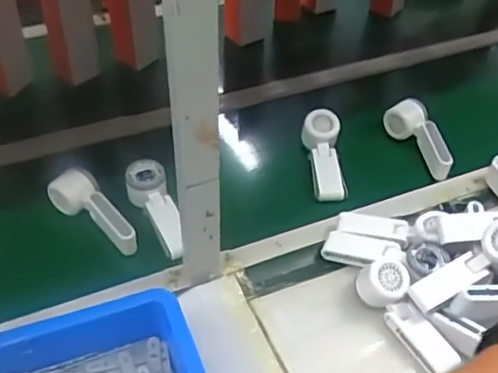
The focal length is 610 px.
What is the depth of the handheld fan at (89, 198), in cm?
91.4
